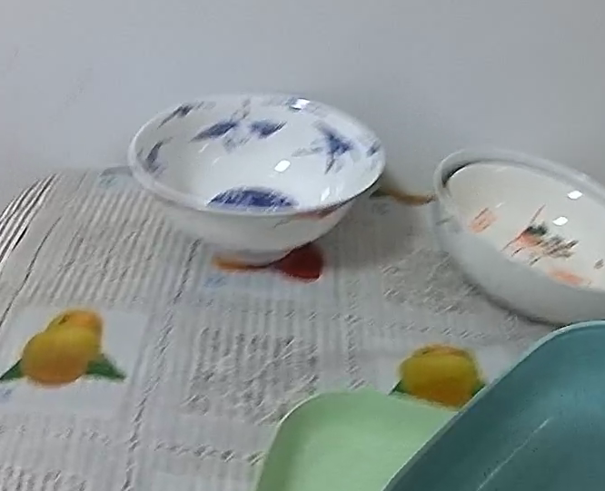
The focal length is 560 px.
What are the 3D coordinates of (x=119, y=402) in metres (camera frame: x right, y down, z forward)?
(-0.109, 0.087, 0.309)

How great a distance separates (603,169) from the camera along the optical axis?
0.50 metres

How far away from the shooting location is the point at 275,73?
18.43 inches

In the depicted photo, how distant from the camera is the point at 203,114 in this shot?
1.486 ft

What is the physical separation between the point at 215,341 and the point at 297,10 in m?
0.28

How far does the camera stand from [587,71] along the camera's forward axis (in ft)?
1.46

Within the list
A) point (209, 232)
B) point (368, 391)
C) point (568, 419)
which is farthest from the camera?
point (209, 232)

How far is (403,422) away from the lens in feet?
0.94

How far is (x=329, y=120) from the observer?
457 millimetres

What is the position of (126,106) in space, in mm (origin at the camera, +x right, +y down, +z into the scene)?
(-157, -133, 482)

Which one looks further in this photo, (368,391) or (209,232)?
(209,232)

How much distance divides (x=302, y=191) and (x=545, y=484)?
1.181 feet

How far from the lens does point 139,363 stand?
0.33 meters

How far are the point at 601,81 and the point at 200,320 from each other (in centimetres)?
40.3

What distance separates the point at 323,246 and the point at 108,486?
9.75 inches

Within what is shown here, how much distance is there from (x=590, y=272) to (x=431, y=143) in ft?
0.60

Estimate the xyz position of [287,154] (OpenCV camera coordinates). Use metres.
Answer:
(-0.013, -0.078, 0.473)

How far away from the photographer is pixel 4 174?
0.51m

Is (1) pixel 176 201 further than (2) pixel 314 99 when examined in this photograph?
No

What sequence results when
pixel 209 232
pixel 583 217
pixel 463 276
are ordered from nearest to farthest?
pixel 209 232
pixel 463 276
pixel 583 217

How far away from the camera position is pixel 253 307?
382 mm

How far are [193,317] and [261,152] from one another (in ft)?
0.56
